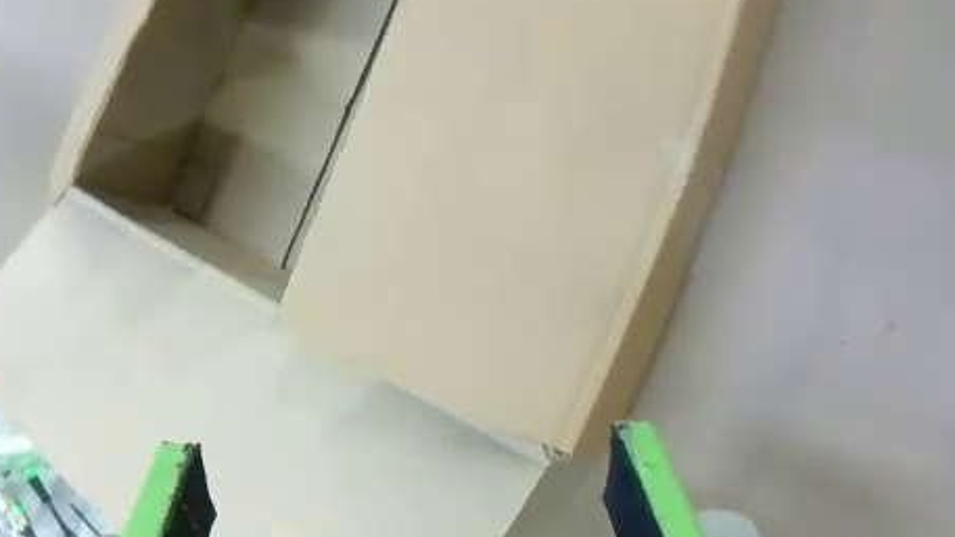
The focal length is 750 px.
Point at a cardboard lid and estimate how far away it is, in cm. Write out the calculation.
Pixel: (508, 178)
Edge pixels: (378, 61), (689, 180)
Apparent size = sqrt((689 - 378)**2 + (180 - 61)**2) = 333 px
Actual size ~ 12.3 cm
Distance = focal length * actual size / apparent size = 750 * 12.3 / 333 = 27.7 cm
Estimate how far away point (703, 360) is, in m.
0.340
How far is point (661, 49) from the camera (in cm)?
25.8
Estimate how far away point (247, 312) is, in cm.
35.4
